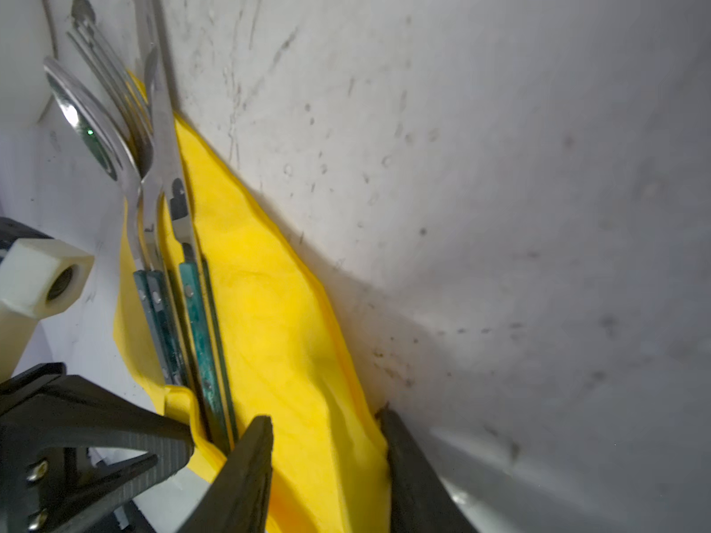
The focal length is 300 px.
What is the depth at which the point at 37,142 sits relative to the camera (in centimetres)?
23.6

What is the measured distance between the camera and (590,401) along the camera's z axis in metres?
0.069

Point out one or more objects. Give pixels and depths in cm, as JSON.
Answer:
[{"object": "handles", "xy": [197, 332], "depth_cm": 13.6}]

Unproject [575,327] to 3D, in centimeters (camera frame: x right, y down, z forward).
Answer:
(4.4, 1.2, 6.7)

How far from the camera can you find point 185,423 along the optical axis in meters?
0.159

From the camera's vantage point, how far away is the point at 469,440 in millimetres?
86

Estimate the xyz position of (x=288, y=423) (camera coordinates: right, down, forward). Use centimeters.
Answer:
(-2.9, 6.1, 12.3)

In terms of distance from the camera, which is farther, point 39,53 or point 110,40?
point 39,53

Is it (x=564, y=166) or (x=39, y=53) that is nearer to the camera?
(x=564, y=166)

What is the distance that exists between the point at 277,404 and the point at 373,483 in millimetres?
53

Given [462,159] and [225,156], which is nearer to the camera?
[462,159]

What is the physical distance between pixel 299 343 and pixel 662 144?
0.321 ft

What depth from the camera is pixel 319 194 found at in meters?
0.090

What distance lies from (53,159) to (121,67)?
16.7 cm

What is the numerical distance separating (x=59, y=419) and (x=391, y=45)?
194 mm

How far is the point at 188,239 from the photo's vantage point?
0.127 m

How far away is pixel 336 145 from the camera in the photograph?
0.273ft

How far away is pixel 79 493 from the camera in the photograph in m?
0.142
